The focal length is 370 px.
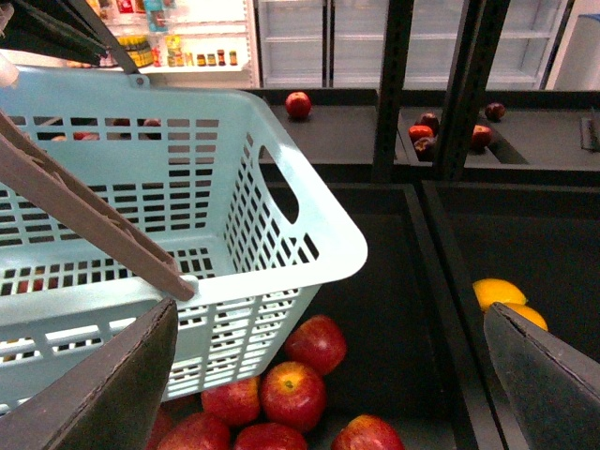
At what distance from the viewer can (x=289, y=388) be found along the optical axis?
1.444 feet

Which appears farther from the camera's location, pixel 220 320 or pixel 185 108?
pixel 185 108

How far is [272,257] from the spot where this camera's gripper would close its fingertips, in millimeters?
256

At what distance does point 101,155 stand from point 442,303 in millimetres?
500

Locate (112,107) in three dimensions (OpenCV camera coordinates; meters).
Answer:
(-0.187, -0.122, 0.369)

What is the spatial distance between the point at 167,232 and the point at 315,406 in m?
0.28

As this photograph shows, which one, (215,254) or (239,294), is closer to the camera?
(239,294)

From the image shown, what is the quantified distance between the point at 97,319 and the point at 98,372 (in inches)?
4.98

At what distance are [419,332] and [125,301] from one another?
512 millimetres

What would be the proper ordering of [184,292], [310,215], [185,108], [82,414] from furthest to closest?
[185,108] → [310,215] → [184,292] → [82,414]

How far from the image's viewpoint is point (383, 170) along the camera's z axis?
2.893ft

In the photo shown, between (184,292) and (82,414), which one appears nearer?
(82,414)

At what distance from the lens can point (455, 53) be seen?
75.5cm

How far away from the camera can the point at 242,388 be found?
0.45 m

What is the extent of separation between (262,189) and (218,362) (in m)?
0.17

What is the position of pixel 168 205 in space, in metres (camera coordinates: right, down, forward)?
(-0.160, -0.029, 0.453)

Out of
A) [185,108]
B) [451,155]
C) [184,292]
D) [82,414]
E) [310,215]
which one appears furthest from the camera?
[451,155]

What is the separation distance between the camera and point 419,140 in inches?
41.56

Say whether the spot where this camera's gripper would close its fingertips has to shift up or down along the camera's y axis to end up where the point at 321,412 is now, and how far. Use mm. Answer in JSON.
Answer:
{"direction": "down", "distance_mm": 196}

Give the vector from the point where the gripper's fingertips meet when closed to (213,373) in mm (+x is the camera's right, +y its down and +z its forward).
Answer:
(-79, 94, 202)

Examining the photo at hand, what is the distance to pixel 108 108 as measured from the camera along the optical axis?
0.37m

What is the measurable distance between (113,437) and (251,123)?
364mm

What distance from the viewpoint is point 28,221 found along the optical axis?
0.40 m

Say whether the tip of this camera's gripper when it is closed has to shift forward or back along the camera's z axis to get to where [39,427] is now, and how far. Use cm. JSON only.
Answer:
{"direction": "back", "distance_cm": 4.2}

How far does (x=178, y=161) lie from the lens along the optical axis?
1.419 feet

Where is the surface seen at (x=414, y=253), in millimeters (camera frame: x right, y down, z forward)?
(220, 46, 718)

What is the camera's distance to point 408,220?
2.586ft
